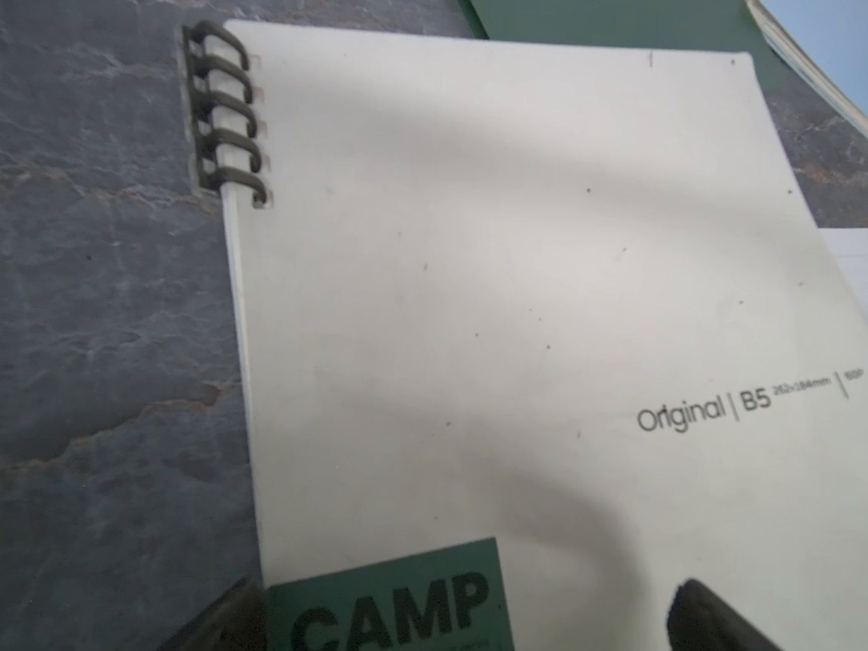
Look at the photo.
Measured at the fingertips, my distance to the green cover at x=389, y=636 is 0.027 metres.
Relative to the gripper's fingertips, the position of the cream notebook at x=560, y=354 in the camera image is higher.
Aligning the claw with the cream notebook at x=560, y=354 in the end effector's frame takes 0.027 metres to the right and 0.029 metres up.
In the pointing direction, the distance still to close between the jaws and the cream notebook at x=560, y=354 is 0.053 metres.
